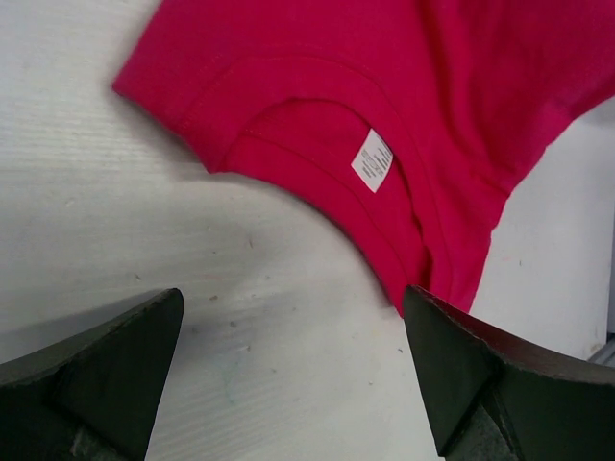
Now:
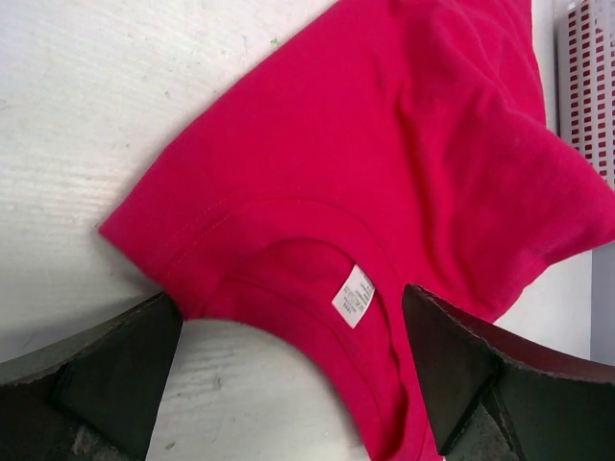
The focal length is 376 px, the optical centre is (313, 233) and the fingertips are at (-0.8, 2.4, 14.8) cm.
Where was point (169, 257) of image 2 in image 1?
[185, 107]
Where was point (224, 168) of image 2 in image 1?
[227, 20]
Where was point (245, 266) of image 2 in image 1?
[261, 123]
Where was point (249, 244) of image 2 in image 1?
[262, 98]
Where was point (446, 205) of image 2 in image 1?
[463, 62]
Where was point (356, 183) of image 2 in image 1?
[366, 42]
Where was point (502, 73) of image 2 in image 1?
out of view
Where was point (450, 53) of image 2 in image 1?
out of view
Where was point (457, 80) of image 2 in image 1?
out of view
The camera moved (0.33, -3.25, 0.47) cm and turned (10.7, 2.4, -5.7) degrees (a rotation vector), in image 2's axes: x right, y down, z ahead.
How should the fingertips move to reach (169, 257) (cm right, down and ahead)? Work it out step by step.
Match in image 1: (185, 107)
Lens distortion: small
Without the rotation = (185, 107) rotated by (-10.7, -2.4, 5.7) degrees = (183, 168)
Shift in y = 168 − 257 = -89 px
Pixels from centre = 168 − 233 = -65 px
Depth = (focal length × move down − pixels from centre × move ahead) ÷ shift = (376 × (-3.25) − (-65) × 0.47) ÷ (-89) = (-1222 − (-30.55)) ÷ (-89) = -1191.45 ÷ (-89) = 13.4 cm
Right of the camera = (x − centre x) × depth ÷ focal length = (169 − 313) × 13.4 ÷ 376 = -5.1 cm
Down from the camera = (y − centre y) × depth ÷ focal length = (257 − 233) × 13.4 ÷ 376 = 0.9 cm
From the fingertips = (right, down, depth) − fingertips = (-5.1, 0.9, 13.4) − (-0.8, 2.4, 14.8) = (-4.3, -1.5, -1.4) cm
Between the fingers? no
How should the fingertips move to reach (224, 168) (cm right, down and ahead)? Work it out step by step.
Match in image 1: (227, 20)
Lens distortion: small
Without the rotation = (227, 20) rotated by (-10.7, -2.4, 5.7) degrees = (235, 96)
Shift in y = 96 − 168 = -72 px
Pixels from centre = 96 − 233 = -137 px
Depth = (focal length × move down − pixels from centre × move ahead) ÷ shift = (376 × (-3.25) − (-137) × 0.47) ÷ (-72) = (-1222 − (-64.39)) ÷ (-72) = -1157.61 ÷ (-72) = 16.1 cm
Right of the camera = (x − centre x) × depth ÷ focal length = (224 − 313) × 16.1 ÷ 376 = -3.8 cm
Down from the camera = (y − centre y) × depth ÷ focal length = (168 − 233) × 16.1 ÷ 376 = -2.8 cm
From the fingertips = (right, down, depth) − fingertips = (-3.8, -2.8, 16.1) − (-0.8, 2.4, 14.8) = (-3.0, -5.2, 1.3) cm
Between the fingers? no
